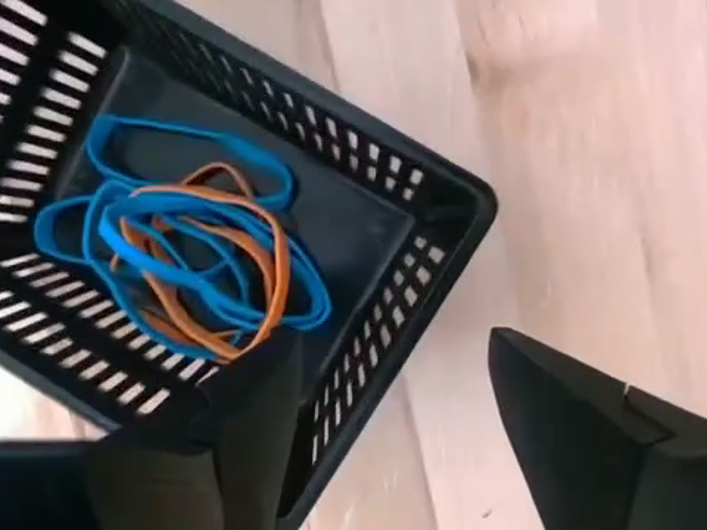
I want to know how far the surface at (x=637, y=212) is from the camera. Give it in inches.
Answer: That's 6.4 inches.
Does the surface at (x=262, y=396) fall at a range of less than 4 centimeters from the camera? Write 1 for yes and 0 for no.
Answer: 0
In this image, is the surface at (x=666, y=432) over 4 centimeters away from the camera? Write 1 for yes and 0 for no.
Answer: 1
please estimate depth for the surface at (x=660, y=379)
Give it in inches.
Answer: Close to 6.5 inches.
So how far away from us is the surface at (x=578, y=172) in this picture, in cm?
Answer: It's roughly 16.3 centimeters from the lens.
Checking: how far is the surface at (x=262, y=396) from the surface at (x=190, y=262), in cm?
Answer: Somewhere around 11.2 centimeters.
